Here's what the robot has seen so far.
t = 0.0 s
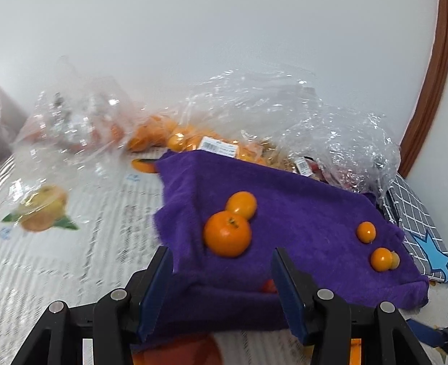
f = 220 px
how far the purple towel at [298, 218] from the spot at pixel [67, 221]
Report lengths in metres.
~0.278 meters.

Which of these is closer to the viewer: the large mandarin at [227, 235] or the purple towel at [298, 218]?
The large mandarin.

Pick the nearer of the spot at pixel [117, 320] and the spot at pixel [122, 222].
The spot at pixel [117, 320].

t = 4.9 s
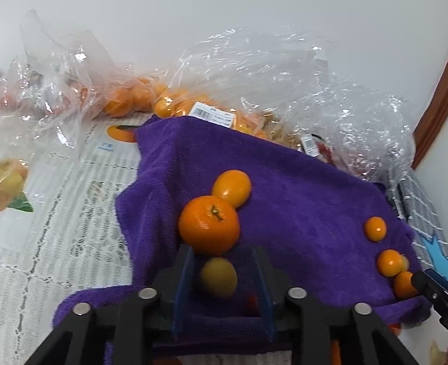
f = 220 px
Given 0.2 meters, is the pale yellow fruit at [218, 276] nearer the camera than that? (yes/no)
Yes.

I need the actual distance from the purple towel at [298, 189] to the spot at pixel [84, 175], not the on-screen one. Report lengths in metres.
~0.240 meters.

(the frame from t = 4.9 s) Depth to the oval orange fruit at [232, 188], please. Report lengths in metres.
~0.186 meters.

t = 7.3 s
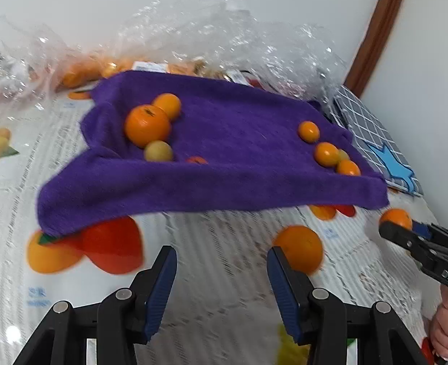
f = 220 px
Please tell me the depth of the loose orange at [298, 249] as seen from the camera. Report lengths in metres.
~0.138 meters.

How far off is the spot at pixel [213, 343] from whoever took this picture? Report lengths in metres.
~0.102 meters.

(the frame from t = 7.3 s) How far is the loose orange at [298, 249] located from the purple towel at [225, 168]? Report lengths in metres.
~0.076 meters.

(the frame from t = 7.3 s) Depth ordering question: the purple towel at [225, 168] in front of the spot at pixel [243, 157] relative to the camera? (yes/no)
Yes.

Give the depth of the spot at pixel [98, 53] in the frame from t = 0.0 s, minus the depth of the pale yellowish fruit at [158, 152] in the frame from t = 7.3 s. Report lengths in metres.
0.142 meters.

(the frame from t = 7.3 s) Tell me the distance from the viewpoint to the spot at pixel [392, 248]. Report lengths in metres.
~0.211 meters.

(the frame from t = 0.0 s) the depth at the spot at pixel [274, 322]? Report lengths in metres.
~0.143 meters.

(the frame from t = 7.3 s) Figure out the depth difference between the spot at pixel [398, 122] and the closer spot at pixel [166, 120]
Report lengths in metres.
~0.323 meters.

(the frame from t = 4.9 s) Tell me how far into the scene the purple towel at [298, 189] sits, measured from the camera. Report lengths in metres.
~0.271 meters.

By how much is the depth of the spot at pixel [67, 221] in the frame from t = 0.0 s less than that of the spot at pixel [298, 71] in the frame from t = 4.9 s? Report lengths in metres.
0.162 meters.

